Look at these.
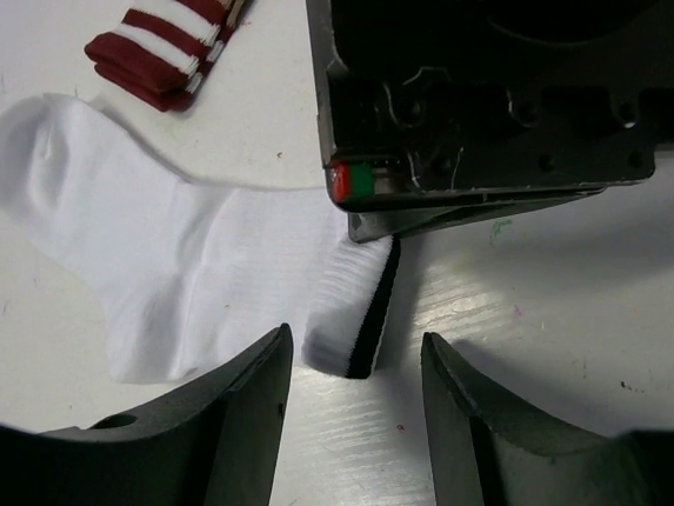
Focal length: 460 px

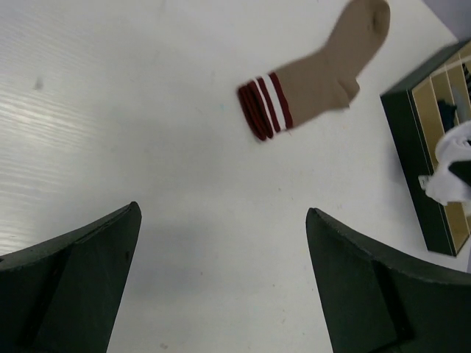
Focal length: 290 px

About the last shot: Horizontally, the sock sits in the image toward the right.
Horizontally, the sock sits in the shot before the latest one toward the left.
